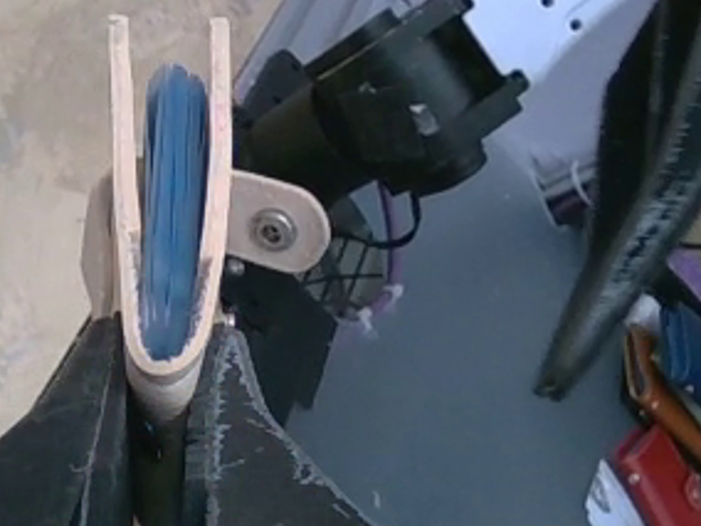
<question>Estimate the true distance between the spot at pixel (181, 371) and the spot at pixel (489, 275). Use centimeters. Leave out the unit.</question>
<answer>59.9</answer>
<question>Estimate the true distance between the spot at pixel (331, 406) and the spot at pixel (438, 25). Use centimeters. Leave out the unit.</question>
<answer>20.2</answer>
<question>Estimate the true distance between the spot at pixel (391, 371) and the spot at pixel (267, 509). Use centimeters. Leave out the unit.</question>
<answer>48.7</answer>
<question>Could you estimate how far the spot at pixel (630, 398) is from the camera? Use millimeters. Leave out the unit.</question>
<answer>777</answer>
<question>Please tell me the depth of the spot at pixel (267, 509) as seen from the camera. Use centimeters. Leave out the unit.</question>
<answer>8.1</answer>
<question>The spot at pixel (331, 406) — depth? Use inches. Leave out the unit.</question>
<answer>20.2</answer>
